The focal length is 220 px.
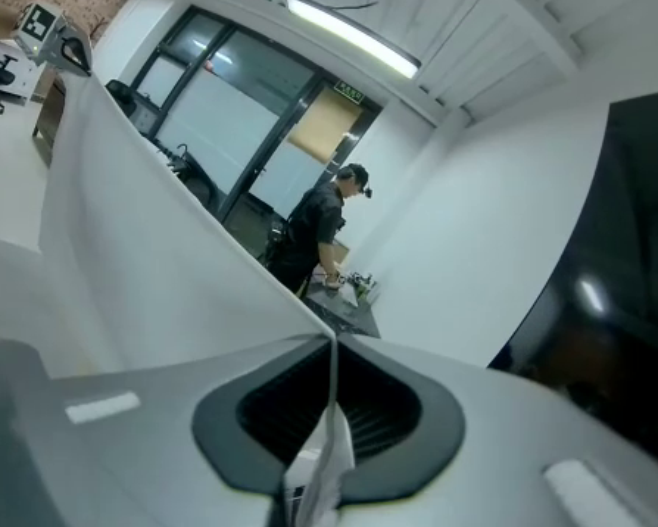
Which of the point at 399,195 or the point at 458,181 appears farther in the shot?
the point at 399,195

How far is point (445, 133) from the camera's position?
72.03 inches

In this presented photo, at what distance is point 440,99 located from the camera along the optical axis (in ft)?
5.950

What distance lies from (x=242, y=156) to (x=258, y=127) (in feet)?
1.389

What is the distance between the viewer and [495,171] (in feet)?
3.460

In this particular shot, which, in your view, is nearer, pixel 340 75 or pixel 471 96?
pixel 471 96

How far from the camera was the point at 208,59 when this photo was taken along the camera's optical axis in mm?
2067

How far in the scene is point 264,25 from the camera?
1.763 metres

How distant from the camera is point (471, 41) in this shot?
3.101 ft

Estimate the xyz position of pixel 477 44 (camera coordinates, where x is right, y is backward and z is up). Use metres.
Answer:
(1.094, -0.938, 1.543)

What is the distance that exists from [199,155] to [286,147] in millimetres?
1179

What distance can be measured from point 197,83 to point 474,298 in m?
3.750

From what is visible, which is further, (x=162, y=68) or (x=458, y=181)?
(x=162, y=68)

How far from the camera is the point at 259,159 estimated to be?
245.9 cm

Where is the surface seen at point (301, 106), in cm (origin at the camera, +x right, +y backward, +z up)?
(-36.1, -227.7, 188.6)

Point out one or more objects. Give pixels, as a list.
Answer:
- cloth (146, 242)

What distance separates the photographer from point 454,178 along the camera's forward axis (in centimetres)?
150.5

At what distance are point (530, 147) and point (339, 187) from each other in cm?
120.1
